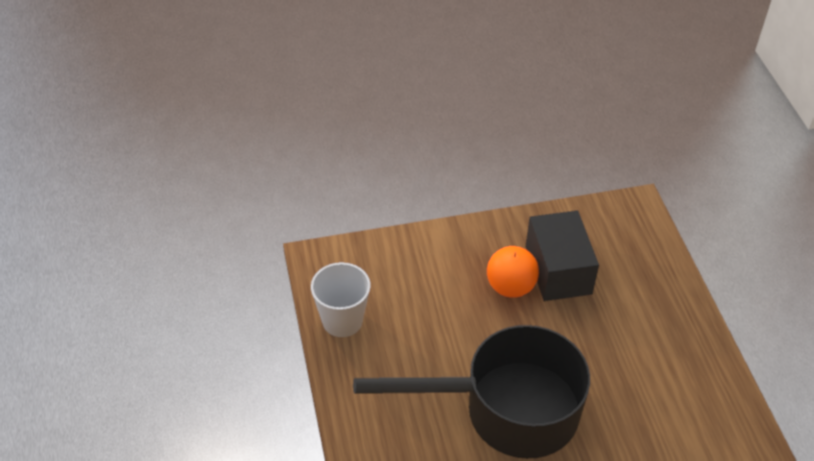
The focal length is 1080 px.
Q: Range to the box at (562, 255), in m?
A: Roughly 1.70 m.
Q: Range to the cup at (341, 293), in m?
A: Roughly 1.71 m.
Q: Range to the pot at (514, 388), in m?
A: Roughly 1.62 m.
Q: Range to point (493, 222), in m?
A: Roughly 1.85 m.
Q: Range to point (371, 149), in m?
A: Roughly 2.88 m.
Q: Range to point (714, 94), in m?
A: Roughly 3.04 m.
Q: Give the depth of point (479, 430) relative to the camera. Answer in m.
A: Roughly 1.56 m.
